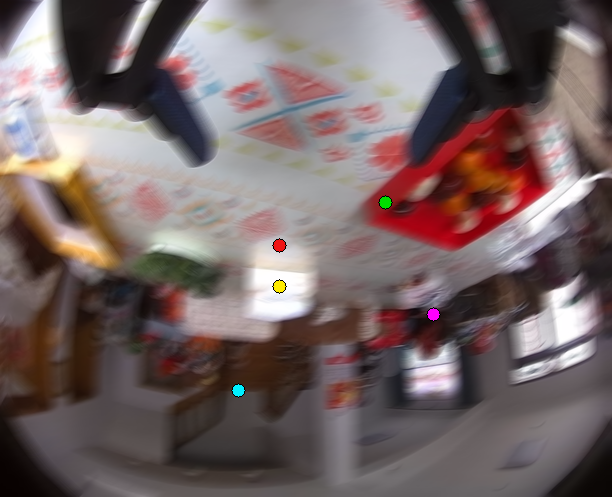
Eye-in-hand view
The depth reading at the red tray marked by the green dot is 277 mm.
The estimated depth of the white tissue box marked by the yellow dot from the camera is 489 mm.
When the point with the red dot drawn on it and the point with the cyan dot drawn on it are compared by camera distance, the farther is the point with the cyan dot drawn on it.
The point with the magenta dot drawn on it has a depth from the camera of 3218 mm.
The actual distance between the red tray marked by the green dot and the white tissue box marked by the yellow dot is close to 304 mm.
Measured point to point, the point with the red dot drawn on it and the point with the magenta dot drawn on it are 3692 mm apart.
